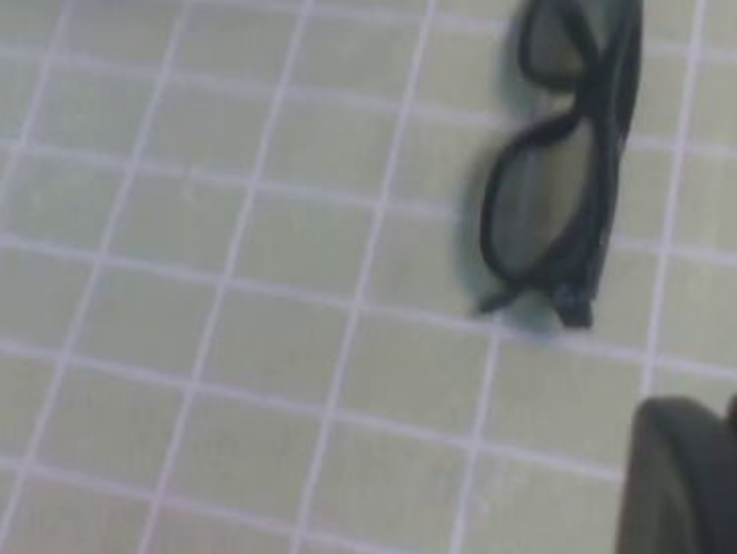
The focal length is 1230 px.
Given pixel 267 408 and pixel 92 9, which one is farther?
pixel 92 9

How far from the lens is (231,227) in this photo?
1.458 feet

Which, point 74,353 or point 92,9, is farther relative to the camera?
point 92,9

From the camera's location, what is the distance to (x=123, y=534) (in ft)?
1.29

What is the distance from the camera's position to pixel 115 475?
40.3 cm

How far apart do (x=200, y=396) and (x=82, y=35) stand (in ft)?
0.53

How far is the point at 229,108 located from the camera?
0.47 meters

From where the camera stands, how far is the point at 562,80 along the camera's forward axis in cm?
43.8

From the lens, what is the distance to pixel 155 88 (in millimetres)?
470

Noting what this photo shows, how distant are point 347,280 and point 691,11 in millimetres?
164

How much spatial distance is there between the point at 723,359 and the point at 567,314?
0.168 feet

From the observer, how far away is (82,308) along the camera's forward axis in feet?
1.42

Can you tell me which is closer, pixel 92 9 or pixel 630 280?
pixel 630 280

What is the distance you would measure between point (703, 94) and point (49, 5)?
0.832 feet

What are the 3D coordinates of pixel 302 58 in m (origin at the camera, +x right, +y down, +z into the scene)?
(-0.025, -0.084, 0.475)

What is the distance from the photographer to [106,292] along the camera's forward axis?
43.4 cm

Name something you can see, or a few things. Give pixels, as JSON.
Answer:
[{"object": "glasses", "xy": [567, 133]}]

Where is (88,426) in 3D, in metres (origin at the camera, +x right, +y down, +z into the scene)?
(-0.094, 0.051, 0.411)
